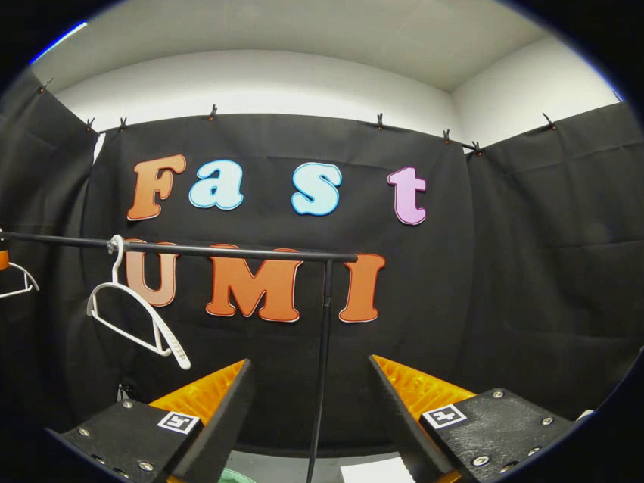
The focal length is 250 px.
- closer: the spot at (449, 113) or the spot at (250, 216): spot at (250, 216)
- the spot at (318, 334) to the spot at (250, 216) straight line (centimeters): 65.7
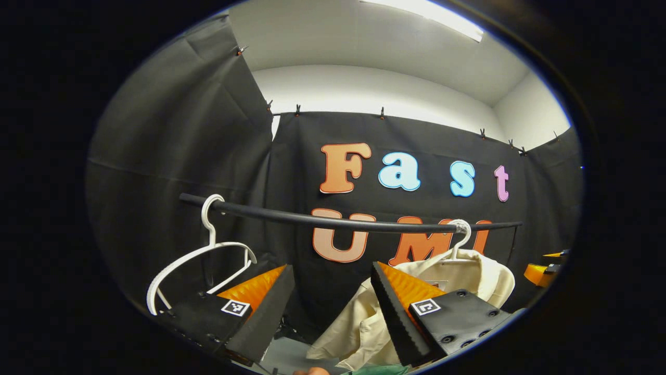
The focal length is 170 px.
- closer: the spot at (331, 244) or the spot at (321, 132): spot at (331, 244)
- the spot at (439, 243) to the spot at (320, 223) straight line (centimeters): 90.9
